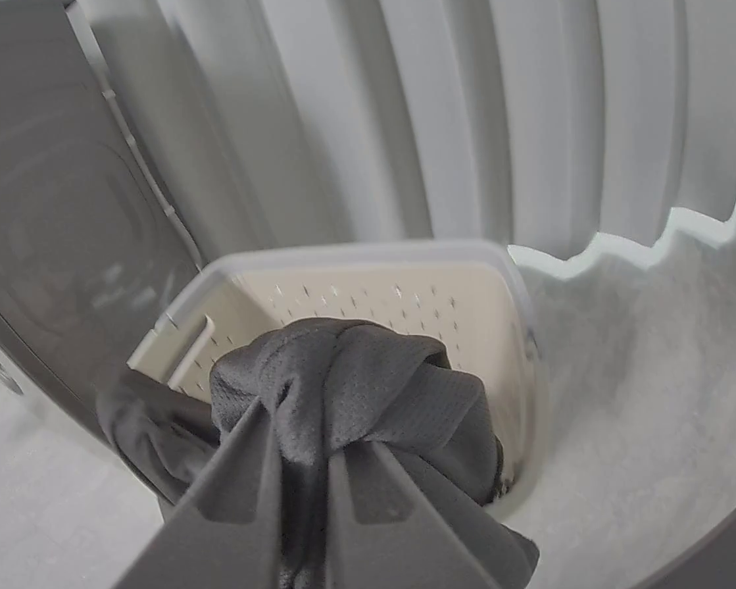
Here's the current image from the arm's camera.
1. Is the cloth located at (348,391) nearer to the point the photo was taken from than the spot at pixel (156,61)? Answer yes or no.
yes
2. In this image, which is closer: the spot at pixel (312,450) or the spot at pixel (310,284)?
the spot at pixel (312,450)
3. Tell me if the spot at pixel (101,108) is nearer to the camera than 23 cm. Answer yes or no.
no
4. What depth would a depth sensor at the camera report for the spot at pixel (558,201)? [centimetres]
64.2 cm
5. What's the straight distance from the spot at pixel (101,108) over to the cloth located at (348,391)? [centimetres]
63.5 cm
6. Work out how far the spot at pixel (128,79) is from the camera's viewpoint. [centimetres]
47.8 cm
